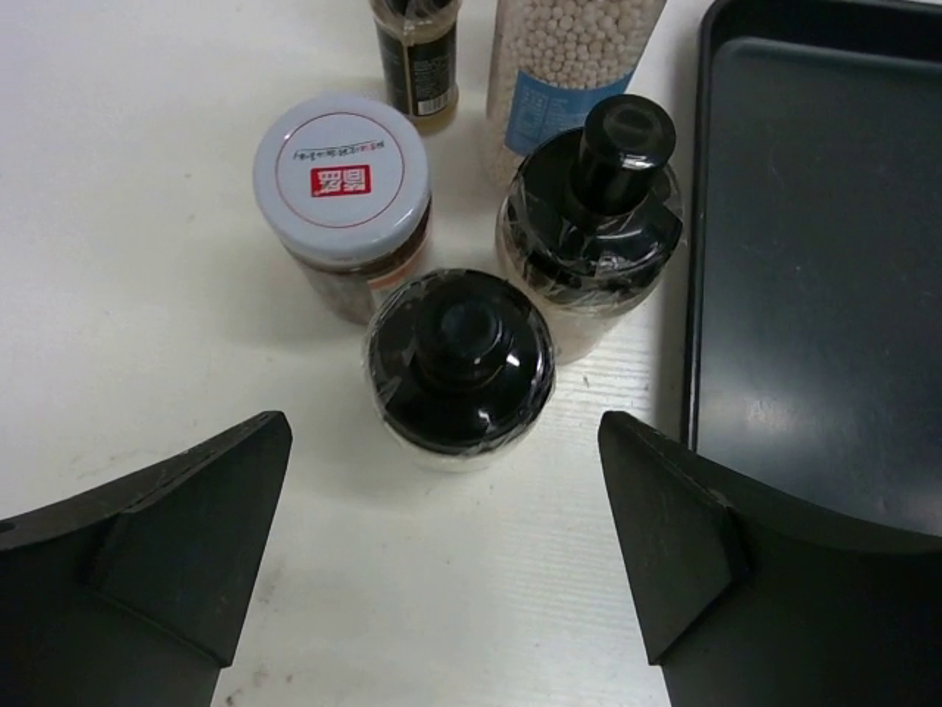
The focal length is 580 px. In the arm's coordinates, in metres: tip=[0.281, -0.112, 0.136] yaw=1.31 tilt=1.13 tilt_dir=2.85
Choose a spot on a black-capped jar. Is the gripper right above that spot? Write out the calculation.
Black-capped jar: at (459, 361)
Going straight down, the gripper lands at: (440, 433)
Offset right in the picture ≈ 0.004 m
Offset up in the picture ≈ 0.012 m
Picture right, in the arm's axes = (cos(yaw), sin(yaw)) = (cos(1.31), sin(1.31)) = (0.258, 0.966)
Picture up, in the arm's axes = (-sin(yaw), cos(yaw)) = (-0.966, 0.258)
Move = offset right × picture right + offset up × picture up = 0.004 × (0.258, 0.966) + 0.012 × (-0.966, 0.258) = (-0.011, 0.007) m
Target = tip + move = (0.281, -0.112) + (-0.011, 0.007) = (0.270, -0.105) m
Distance to move = √((-0.011)² + 0.007²) = 0.013 m
Lined up (within 0.02 m)? 0.013 < 0.02, so yes
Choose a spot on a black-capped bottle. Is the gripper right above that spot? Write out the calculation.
Black-capped bottle: at (590, 227)
Going straight down, the gripper lands at: (440, 433)
Offset right in the picture ≈ 0.047 m
Offset up in the picture ≈ 0.062 m
Picture right, in the arm's axes = (cos(yaw), sin(yaw)) = (cos(1.31), sin(1.31)) = (0.258, 0.966)
Picture up, in the arm's axes = (-sin(yaw), cos(yaw)) = (-0.966, 0.258)
Move = offset right × picture right + offset up × picture up = 0.047 × (0.258, 0.966) + 0.062 × (-0.966, 0.258) = (-0.048, 0.061) m
Target = tip + move = (0.281, -0.112) + (-0.048, 0.061) = (0.233, -0.051) m
Distance to move = √((-0.048)² + 0.061²) = 0.078 m
Lined up (within 0.02 m)? 0.078 ≥ 0.02, so no
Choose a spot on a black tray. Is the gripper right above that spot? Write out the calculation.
Black tray: at (816, 332)
Going straight down, the gripper lands at: (440, 433)
Offset right in the picture ≈ 0.194 m
Offset up in the picture ≈ 0.064 m
Picture right, in the arm's axes = (cos(yaw), sin(yaw)) = (cos(1.31), sin(1.31)) = (0.258, 0.966)
Picture up, in the arm's axes = (-sin(yaw), cos(yaw)) = (-0.966, 0.258)
Move = offset right × picture right + offset up × picture up = 0.194 × (0.258, 0.966) + 0.064 × (-0.966, 0.258) = (-0.012, 0.204) m
Target = tip + move = (0.281, -0.112) + (-0.012, 0.204) = (0.269, 0.092) m
Distance to move = √((-0.012)² + 0.204²) = 0.204 m
Lined up (within 0.02 m)? 0.204 ≥ 0.02, so no
